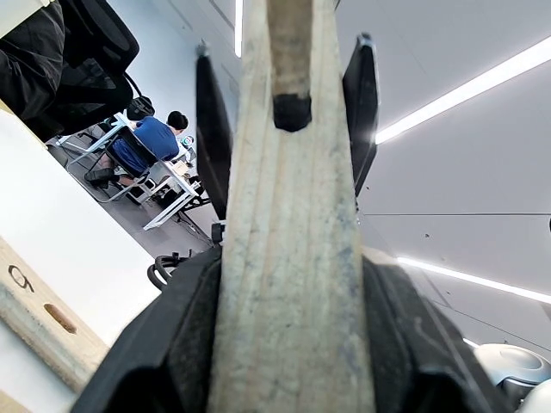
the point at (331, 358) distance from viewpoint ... 6.7 cm.
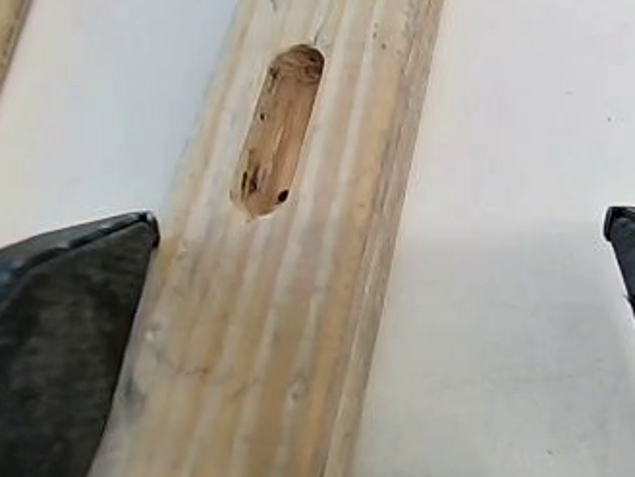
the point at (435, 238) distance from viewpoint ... 10.8 cm.
